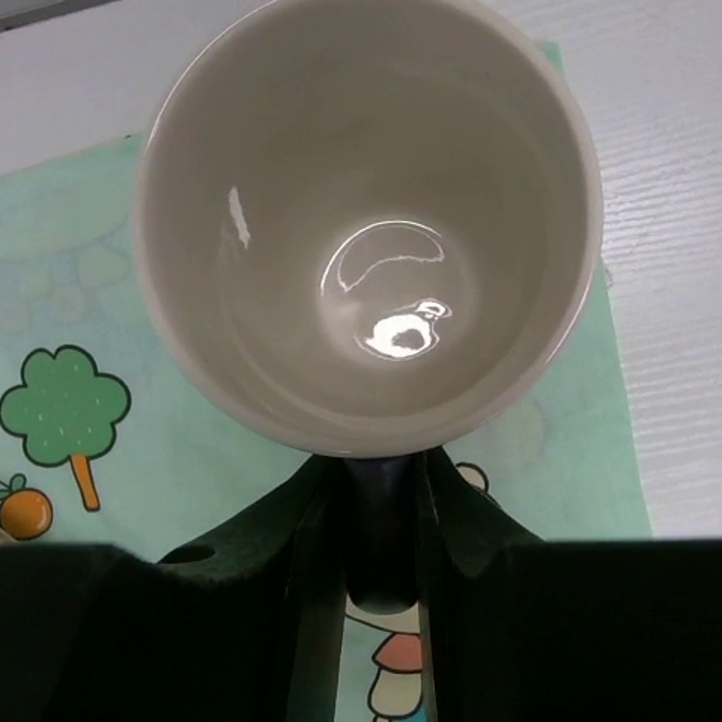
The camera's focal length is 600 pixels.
Operator: What is the forward (approach-axis) distance from the jaw tips to the placemat at column 128, row 462? Measure in mm. A rough figure will do. Answer in JSON.
Robot: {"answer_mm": 30}
Operator: State the lateral offset of the placemat at column 128, row 462 with respect to the gripper tips. Measure in mm. A rough figure will do. Answer in JSON. Positive means right.
Robot: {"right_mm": -94}
